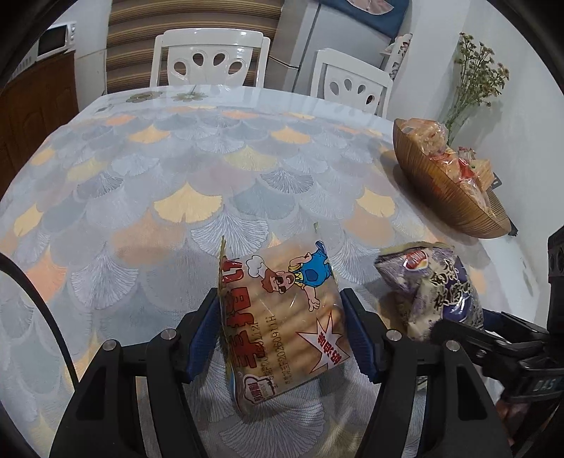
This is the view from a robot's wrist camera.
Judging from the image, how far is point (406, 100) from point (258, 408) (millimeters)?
1022mm.

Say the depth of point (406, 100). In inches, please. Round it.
26in.

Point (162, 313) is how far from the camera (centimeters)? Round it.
11cm.

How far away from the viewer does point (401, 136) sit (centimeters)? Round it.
23cm.

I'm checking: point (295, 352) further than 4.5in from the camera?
Nope.

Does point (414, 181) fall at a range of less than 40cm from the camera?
Yep.

